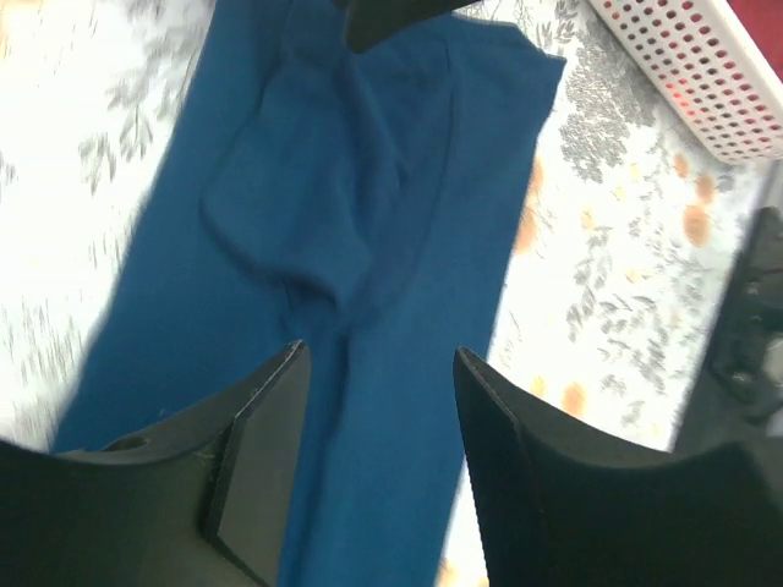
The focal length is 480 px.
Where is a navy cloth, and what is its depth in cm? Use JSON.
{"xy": [335, 207], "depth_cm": 27.0}
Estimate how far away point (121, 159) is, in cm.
23.1
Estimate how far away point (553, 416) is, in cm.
8.9
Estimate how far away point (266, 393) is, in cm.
10.1
